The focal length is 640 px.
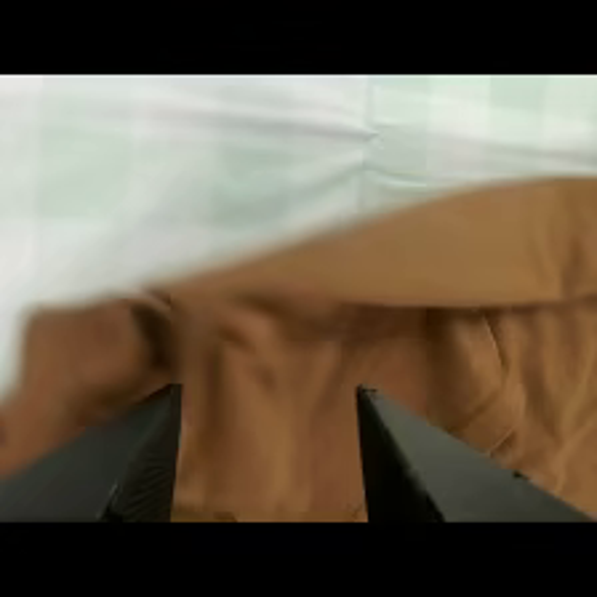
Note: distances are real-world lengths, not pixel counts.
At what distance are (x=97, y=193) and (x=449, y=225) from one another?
192 mm

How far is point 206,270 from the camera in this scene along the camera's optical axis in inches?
12.29

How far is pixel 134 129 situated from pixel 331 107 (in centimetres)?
10.3

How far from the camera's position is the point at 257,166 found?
31.9 cm

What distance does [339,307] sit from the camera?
337 mm

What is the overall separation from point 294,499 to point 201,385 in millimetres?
79

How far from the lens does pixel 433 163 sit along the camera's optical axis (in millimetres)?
357

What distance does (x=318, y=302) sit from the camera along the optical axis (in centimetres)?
33.0

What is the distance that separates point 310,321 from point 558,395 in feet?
0.55

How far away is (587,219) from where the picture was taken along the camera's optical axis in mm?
396

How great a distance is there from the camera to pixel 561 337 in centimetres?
39.2

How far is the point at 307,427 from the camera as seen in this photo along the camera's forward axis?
1.101ft

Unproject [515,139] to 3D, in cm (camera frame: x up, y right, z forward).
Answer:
(10.0, 14.0, 37.7)

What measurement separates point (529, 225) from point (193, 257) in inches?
8.07

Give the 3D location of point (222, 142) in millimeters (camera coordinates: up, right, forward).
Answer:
(81, -27, 312)

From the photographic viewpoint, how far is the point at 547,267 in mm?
384

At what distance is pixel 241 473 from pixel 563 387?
0.678 ft

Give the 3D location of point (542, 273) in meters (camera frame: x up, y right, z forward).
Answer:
(0.021, 0.157, 0.382)
